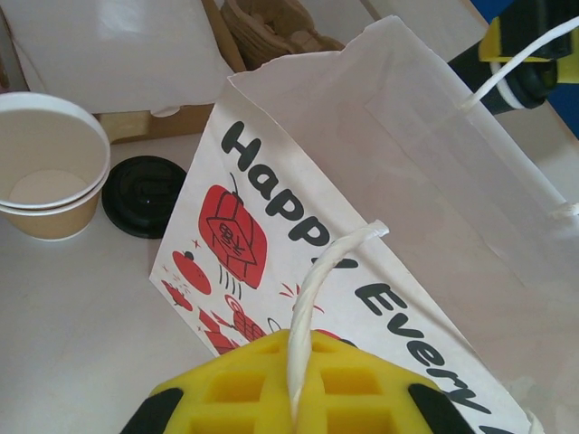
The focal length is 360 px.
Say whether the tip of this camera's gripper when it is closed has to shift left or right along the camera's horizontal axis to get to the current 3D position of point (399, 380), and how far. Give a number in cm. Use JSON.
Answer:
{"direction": "right", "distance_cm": 1.9}

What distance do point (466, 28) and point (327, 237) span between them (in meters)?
0.679

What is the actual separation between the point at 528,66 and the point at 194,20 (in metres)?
0.363

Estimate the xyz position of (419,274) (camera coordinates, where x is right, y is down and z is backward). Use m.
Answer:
(0.095, 0.043, -0.261)

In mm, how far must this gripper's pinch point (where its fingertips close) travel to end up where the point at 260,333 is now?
135

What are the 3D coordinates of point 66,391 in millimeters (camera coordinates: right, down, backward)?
(-172, 135, -271)

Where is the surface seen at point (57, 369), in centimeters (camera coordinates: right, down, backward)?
(-18.1, 11.9, -27.4)

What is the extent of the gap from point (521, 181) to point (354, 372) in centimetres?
16.4

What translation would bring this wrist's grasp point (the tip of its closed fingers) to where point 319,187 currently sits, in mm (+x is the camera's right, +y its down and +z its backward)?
(9, -45, -28)

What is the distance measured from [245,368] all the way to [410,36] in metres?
0.176

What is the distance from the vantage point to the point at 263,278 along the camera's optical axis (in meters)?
0.180

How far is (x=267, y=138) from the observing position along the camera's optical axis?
0.408 feet

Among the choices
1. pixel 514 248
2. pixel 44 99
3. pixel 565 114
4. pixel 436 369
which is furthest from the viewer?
pixel 565 114

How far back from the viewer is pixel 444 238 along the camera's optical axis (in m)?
0.235

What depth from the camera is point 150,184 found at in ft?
1.131

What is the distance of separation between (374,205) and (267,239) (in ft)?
0.406

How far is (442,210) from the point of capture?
224 millimetres

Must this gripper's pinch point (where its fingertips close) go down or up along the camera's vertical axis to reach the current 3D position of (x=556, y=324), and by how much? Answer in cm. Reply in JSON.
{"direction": "down", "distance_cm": 2.9}

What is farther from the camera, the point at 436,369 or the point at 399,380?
the point at 436,369

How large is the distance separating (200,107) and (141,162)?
0.082 m

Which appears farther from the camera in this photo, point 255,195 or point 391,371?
point 255,195

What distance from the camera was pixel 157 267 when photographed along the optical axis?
11.53 inches

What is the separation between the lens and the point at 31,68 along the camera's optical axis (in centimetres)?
31.7

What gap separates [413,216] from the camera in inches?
9.49

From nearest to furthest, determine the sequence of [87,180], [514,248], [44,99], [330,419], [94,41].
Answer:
1. [330,419]
2. [514,248]
3. [44,99]
4. [87,180]
5. [94,41]

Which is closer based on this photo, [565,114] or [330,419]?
[330,419]

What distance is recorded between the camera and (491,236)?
0.701 ft
